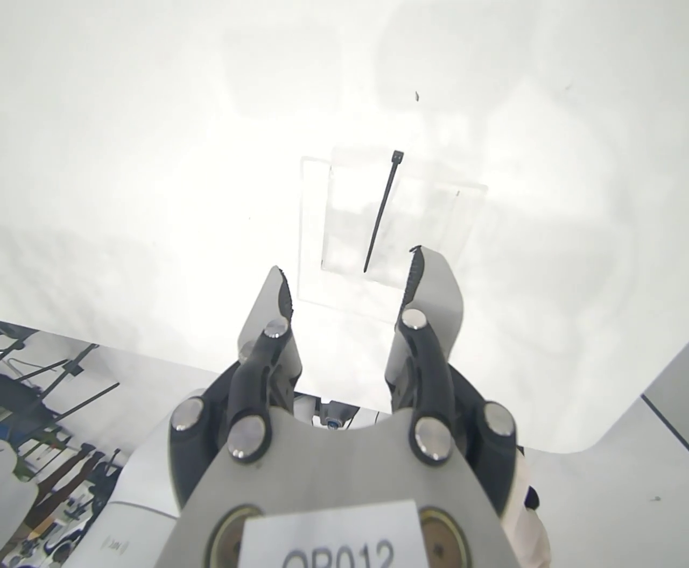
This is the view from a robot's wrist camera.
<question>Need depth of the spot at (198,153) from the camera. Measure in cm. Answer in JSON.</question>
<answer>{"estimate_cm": 18}</answer>
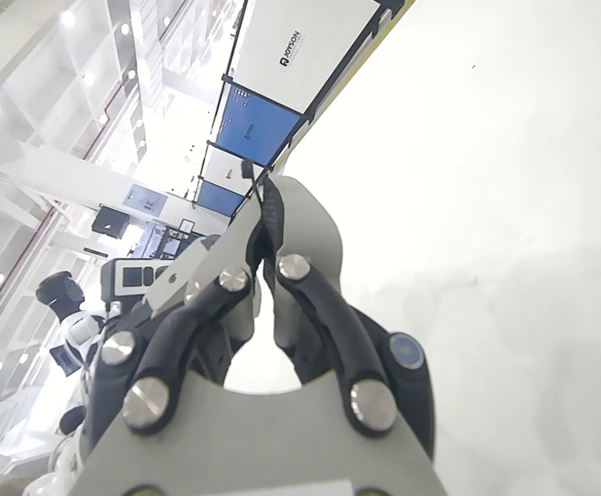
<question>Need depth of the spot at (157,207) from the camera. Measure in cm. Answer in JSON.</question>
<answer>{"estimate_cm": 441}</answer>
